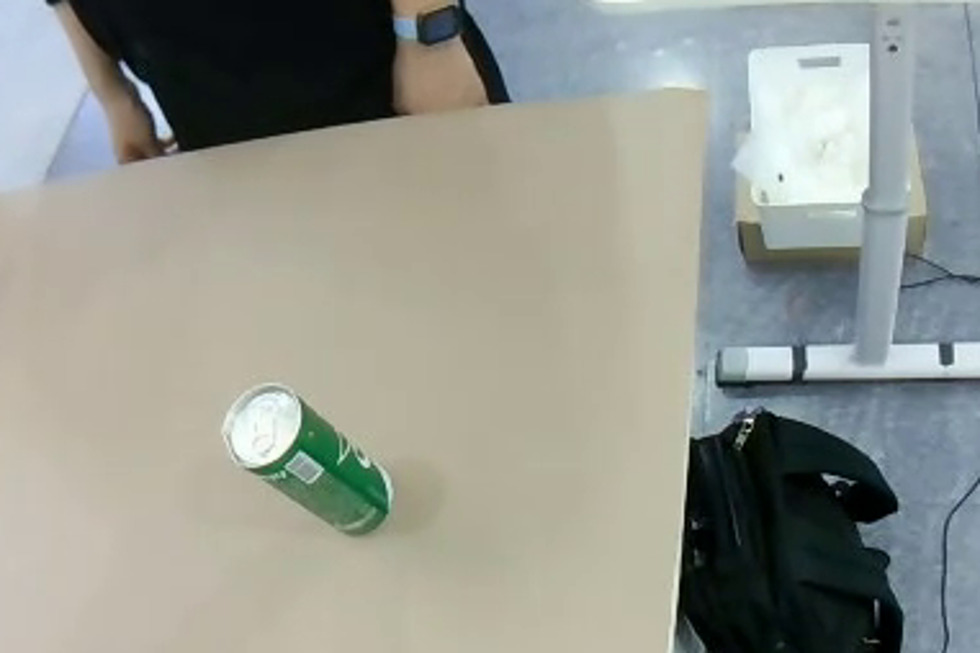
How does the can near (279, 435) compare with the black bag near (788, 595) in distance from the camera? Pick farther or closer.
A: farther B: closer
B: closer

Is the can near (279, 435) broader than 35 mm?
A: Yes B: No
A: Yes

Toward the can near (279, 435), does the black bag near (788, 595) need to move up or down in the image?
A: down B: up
B: up

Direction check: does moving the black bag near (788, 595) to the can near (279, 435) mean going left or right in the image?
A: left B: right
A: left

